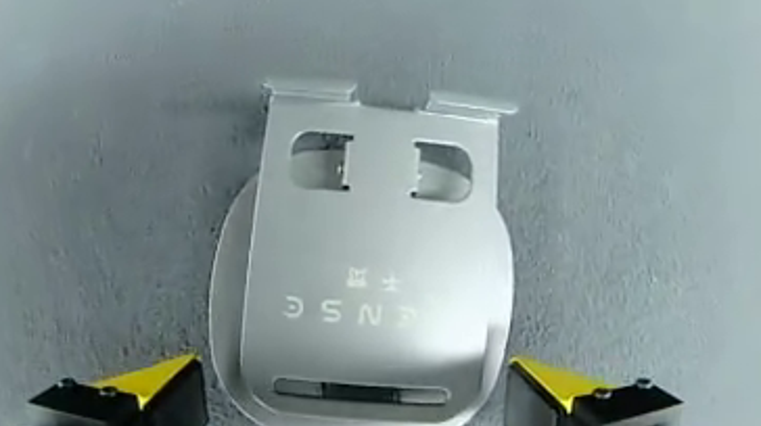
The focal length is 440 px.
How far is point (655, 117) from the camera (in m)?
0.129
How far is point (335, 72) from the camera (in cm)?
12.7
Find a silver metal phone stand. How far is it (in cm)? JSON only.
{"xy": [358, 293], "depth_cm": 10.0}
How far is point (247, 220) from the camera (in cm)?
11.8
